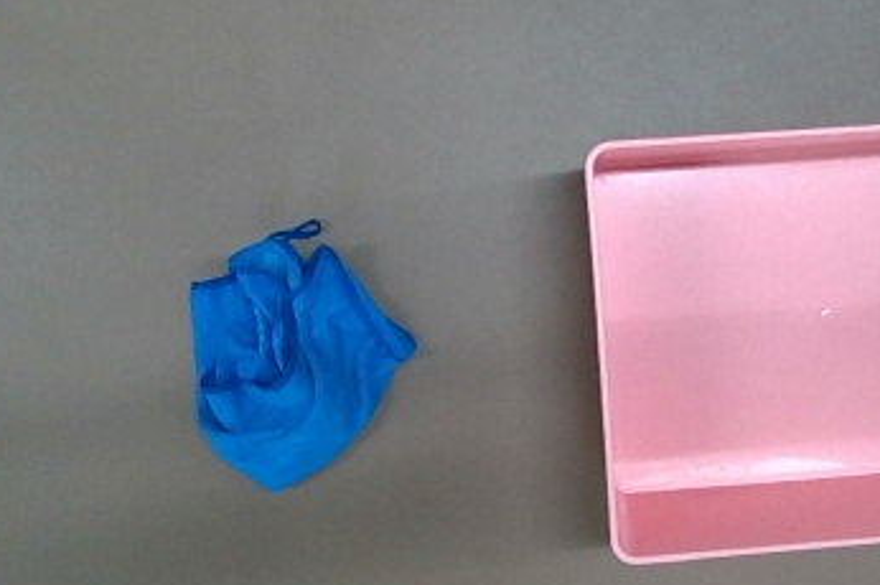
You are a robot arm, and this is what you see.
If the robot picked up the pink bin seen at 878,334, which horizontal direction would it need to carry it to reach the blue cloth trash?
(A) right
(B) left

(B)

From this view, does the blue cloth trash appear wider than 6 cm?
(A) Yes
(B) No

(A)

